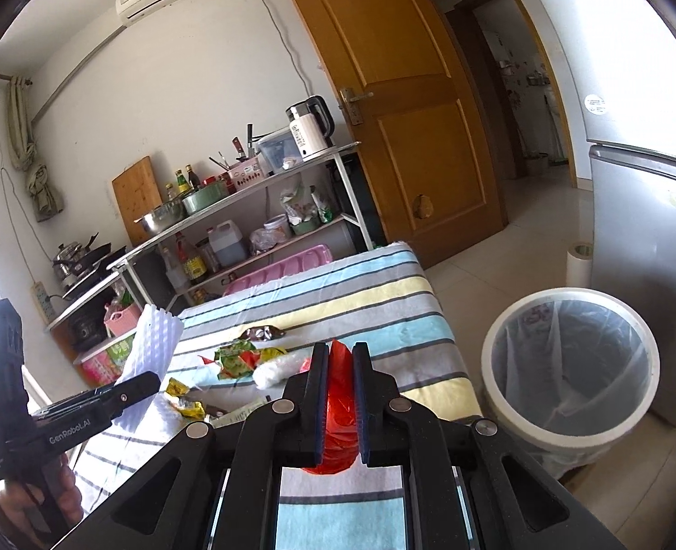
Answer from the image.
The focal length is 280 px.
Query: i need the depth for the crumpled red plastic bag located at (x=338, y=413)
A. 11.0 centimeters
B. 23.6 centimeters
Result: A. 11.0 centimeters
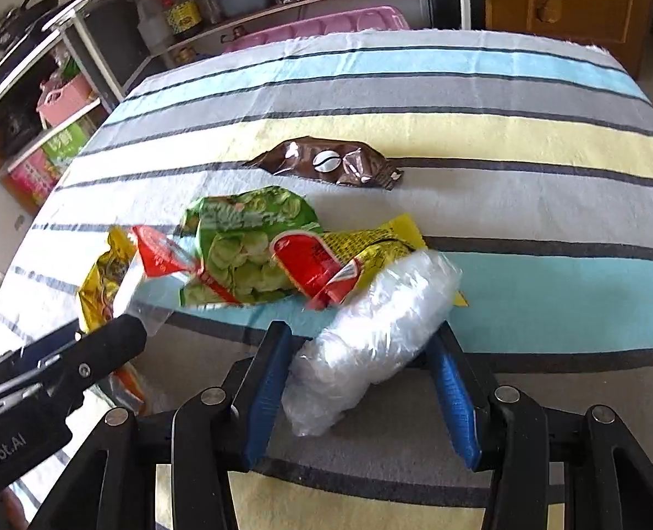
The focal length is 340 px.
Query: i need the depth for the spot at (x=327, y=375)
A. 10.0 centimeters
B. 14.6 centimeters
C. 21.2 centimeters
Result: A. 10.0 centimeters
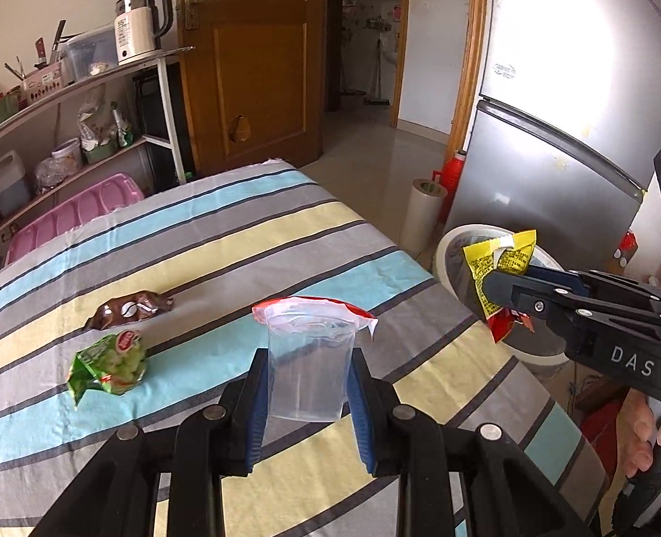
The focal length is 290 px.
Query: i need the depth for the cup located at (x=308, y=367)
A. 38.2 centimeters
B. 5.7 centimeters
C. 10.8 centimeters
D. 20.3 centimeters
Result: C. 10.8 centimeters
